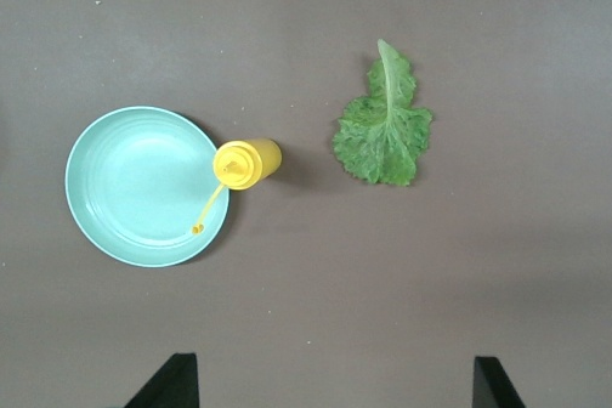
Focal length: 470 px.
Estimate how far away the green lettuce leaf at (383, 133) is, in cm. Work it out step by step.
True size ≈ 13.8 cm
Edge pixels: (362, 177), (412, 76)
Size in the image = √((412 - 362)² + (177 - 76)²) = 113 px
Depth = focal length × true size / size in the image = 470 × 13.8 / 113 = 57.4 cm
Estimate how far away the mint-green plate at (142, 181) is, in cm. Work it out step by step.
True size ≈ 19.8 cm
Edge pixels: (122, 108), (167, 265)
Size in the image = √((167 - 122)² + (265 - 108)²) = 163 px
Depth = focal length × true size / size in the image = 470 × 19.8 / 163 = 57.1 cm
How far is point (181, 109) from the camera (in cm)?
58.2
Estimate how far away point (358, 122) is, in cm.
57.9
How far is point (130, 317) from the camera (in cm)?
62.3
